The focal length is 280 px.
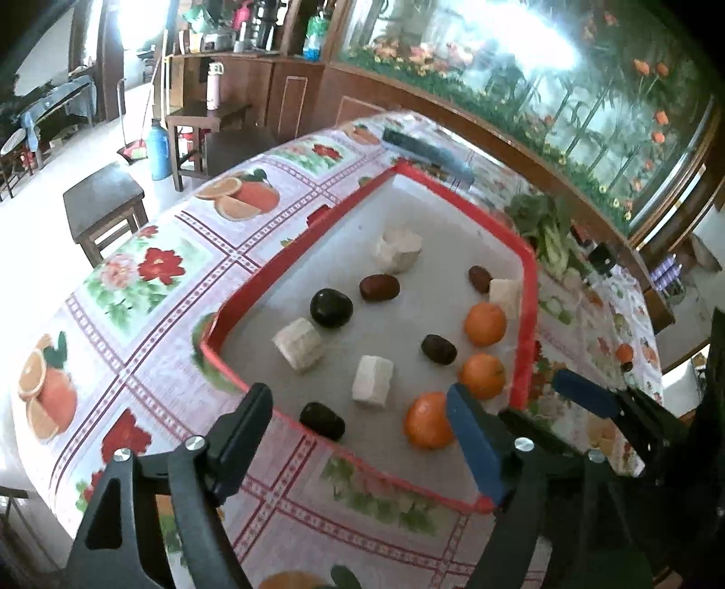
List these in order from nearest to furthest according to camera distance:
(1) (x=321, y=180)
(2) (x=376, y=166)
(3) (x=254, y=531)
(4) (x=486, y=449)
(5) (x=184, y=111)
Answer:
1. (4) (x=486, y=449)
2. (3) (x=254, y=531)
3. (1) (x=321, y=180)
4. (2) (x=376, y=166)
5. (5) (x=184, y=111)

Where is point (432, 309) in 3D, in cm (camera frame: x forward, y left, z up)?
(22.3, -6.0, 0.2)

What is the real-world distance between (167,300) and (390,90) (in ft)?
4.109

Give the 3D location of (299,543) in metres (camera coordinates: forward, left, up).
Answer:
(0.111, 0.032, -0.127)

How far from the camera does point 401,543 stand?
0.408ft

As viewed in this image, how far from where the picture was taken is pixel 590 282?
1.233 ft

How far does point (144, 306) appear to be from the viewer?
152 mm

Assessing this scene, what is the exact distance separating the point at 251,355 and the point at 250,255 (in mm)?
82

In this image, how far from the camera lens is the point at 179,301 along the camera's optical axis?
0.538 ft

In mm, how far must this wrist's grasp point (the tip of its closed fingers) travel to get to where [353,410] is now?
41

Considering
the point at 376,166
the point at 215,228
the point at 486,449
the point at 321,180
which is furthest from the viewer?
the point at 376,166

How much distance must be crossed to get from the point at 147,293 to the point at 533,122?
1.409 meters

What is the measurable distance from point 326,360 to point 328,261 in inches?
3.26

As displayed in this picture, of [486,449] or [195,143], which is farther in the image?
[195,143]

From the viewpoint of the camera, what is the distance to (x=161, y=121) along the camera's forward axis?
45.49 inches

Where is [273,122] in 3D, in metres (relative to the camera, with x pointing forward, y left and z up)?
(1.118, 0.427, 0.956)

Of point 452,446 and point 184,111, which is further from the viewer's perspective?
point 184,111

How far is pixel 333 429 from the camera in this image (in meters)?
0.142

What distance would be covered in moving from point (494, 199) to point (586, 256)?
270 mm

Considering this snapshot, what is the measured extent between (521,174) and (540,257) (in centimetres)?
94.6

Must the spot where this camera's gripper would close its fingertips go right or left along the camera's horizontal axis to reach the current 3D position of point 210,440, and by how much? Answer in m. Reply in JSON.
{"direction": "left", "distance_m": 0.045}

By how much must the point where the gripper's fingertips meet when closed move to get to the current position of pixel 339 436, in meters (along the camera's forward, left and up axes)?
(0.015, 0.011, -0.035)

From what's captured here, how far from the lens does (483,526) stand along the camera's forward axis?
13.9 centimetres

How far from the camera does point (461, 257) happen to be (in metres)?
0.273

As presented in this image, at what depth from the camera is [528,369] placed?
0.610 ft

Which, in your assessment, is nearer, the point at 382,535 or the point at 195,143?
the point at 382,535

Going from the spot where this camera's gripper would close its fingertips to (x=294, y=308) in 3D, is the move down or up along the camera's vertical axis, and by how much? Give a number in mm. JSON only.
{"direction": "up", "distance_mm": 38}
